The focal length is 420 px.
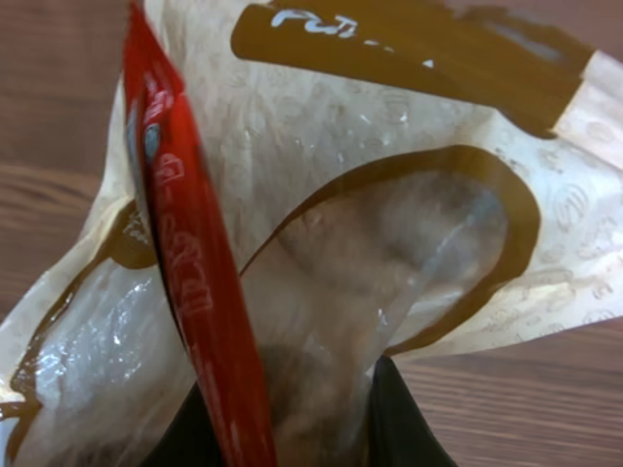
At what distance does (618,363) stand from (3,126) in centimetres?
35.9

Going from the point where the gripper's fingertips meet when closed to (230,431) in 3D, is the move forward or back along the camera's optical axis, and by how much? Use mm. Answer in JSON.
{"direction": "back", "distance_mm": 32}

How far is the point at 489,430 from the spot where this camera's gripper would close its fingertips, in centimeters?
18.6

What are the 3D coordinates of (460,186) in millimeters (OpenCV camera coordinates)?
(79, -25, 230)

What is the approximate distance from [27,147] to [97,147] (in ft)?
0.120

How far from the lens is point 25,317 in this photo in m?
0.207

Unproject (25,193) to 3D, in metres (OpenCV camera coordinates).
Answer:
(-0.150, -0.021, 0.213)

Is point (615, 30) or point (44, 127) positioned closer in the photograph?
point (44, 127)

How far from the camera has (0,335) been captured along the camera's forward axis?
0.207 m

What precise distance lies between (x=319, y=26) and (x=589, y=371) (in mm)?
242

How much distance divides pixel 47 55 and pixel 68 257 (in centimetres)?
11.0

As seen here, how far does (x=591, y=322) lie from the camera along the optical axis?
24.0 centimetres

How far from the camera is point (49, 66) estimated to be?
0.217 meters

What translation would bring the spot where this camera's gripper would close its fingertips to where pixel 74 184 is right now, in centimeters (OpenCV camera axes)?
(-11.9, -6.0, 12.1)

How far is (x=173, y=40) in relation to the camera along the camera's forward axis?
0.219 metres

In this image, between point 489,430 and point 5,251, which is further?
point 489,430

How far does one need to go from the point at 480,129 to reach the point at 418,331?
0.113m

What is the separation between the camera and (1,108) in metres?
0.214

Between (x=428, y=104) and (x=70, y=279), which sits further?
(x=428, y=104)

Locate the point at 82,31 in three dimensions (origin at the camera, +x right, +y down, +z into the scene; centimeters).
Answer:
(-12.4, -10.9, 22.0)

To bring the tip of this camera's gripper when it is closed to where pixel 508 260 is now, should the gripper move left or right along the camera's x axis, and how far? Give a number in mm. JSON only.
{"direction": "right", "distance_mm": 109}

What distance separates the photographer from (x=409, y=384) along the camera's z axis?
0.751 ft

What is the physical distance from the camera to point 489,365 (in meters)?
0.234

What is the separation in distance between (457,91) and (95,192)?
0.660 ft

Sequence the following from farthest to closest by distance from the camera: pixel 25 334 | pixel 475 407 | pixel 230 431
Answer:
1. pixel 475 407
2. pixel 25 334
3. pixel 230 431

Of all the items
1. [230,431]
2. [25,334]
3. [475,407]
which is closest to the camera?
[230,431]

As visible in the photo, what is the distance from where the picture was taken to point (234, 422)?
6.5 centimetres
